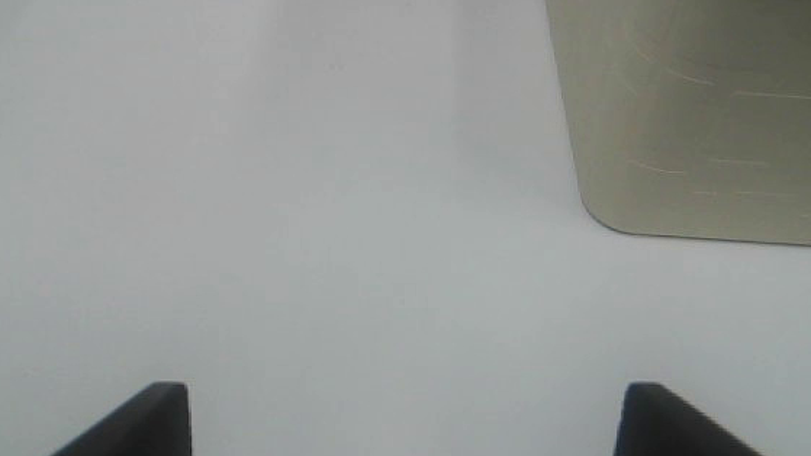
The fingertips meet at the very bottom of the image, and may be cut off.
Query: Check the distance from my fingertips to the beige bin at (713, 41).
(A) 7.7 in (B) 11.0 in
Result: (B)
